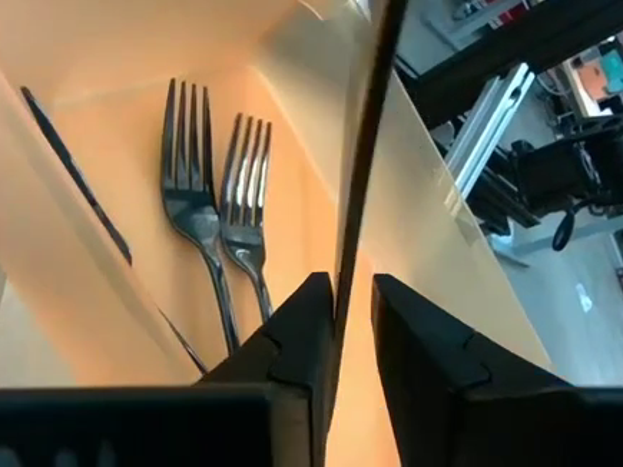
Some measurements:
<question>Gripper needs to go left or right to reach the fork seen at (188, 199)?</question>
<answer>left</answer>
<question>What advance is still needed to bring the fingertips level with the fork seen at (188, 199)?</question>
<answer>About 8.2cm.</answer>
